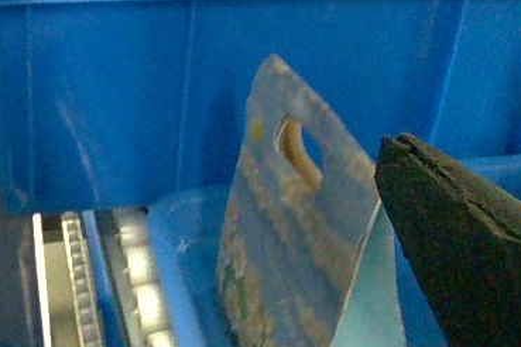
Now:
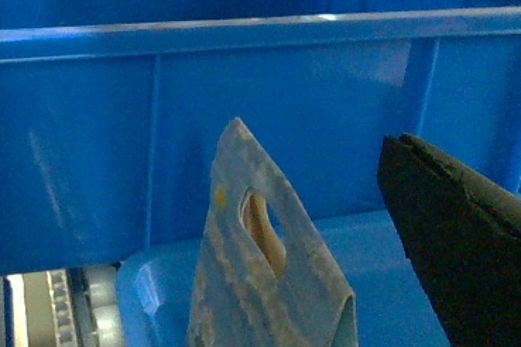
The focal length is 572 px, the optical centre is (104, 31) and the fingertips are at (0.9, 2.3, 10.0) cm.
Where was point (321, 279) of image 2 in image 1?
[359, 181]
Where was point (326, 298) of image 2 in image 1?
[364, 197]
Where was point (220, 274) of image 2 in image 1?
[253, 202]
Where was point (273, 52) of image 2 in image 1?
[305, 2]
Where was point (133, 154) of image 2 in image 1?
[167, 97]
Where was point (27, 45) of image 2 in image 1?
out of view
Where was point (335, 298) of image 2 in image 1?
[372, 195]
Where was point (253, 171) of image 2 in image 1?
[290, 99]
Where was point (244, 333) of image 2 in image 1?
[278, 250]
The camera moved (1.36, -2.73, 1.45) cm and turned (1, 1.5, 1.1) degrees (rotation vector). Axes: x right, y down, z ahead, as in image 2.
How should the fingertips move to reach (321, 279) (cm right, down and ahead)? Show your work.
Same point in image 1: (359, 181)
Lens distortion: small
Corrected for the turn = (359, 181) rotated by (-1, -1.5, -1.1) degrees = (345, 185)
Shift in y = 185 - 279 = -94 px
Pixels from centre = 185 - 31 = 154 px
Depth = (focal length * move down - pixels from centre * move ahead) / shift = (572 * (-2.73) - 154 * 1.45) / (-94) = (-1561.56 - 223.3) / (-94) = -1784.86 / (-94) = 19.0 cm
Right of the camera: about 7.3 cm
Down from the camera: about 8.3 cm
Offset = (right, down, depth) - fingertips = (7.3, 8.3, 19.0) - (0.9, 2.3, 10.0) = (6.4, 6.0, 9.0) cm
Between the fingers? no
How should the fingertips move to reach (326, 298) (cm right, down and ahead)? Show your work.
Same point in image 1: (364, 197)
Lens distortion: small
Corrected for the turn = (364, 197) rotated by (-1, -1.5, -1.1) degrees = (351, 201)
Shift in y = 201 - 298 = -97 px
Pixels from centre = 201 - 31 = 170 px
Depth = (focal length * move down - pixels from centre * move ahead) / shift = (572 * (-2.73) - 170 * 1.45) / (-97) = (-1561.56 - 246.5) / (-97) = -1808.06 / (-97) = 18.6 cm
Right of the camera: about 7.4 cm
Down from the camera: about 8.9 cm
Offset = (right, down, depth) - fingertips = (7.4, 8.9, 18.6) - (0.9, 2.3, 10.0) = (6.5, 6.6, 8.6) cm
Between the fingers? no
